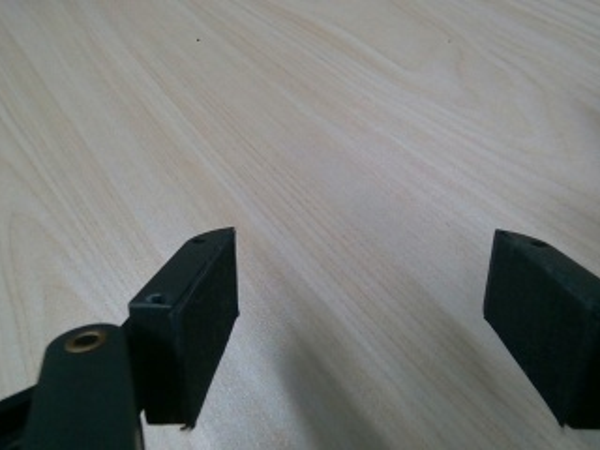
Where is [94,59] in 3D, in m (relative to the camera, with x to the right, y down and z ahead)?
(-0.104, -0.085, 0.213)

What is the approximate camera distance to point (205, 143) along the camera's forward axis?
6.65 inches

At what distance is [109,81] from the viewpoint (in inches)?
7.92

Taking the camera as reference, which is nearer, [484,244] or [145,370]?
[145,370]

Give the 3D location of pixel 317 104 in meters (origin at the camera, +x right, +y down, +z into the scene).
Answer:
(0.008, -0.050, 0.168)

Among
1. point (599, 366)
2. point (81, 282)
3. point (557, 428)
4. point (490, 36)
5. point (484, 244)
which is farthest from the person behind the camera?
point (490, 36)

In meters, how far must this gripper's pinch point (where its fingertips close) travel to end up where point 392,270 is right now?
0.02

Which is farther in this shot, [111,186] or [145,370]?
[111,186]

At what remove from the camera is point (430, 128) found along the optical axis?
151 millimetres

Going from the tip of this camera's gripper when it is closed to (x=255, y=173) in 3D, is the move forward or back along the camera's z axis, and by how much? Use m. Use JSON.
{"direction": "forward", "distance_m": 0.044}

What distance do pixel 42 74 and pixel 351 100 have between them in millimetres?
162

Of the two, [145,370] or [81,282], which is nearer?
[145,370]

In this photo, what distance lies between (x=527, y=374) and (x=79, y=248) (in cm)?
14.9

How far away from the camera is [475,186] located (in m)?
0.14

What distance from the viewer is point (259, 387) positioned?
11.7 centimetres

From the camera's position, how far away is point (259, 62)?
188 mm

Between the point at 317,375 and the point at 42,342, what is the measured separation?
0.09 m

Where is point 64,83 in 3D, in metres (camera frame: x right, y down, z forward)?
(-0.116, -0.070, 0.206)

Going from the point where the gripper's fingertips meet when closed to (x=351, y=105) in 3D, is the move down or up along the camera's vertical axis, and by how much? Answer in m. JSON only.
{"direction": "up", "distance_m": 0.055}

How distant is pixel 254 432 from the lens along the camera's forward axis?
0.11 m

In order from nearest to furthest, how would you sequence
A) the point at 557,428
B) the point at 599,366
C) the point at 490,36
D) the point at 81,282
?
1. the point at 599,366
2. the point at 557,428
3. the point at 81,282
4. the point at 490,36

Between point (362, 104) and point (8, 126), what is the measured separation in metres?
0.17

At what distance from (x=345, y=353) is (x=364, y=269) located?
0.03m

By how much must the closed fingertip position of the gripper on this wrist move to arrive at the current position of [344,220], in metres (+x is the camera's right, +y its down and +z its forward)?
(0.000, -0.008, 0.027)

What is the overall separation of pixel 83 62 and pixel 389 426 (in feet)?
0.72

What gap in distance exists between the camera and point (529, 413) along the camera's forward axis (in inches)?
3.97

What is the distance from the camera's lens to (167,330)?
0.212 feet
